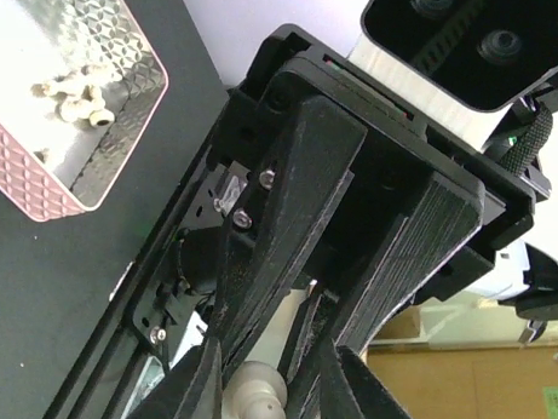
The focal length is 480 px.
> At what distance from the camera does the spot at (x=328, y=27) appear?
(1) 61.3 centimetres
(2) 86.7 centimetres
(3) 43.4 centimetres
(1)
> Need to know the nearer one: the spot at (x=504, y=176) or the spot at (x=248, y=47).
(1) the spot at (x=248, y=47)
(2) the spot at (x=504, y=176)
(2)
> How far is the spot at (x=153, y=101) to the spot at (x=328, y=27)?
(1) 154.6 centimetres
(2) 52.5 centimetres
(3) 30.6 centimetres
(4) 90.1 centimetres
(3)
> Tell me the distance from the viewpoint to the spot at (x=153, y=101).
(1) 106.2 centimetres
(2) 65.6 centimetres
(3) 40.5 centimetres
(3)
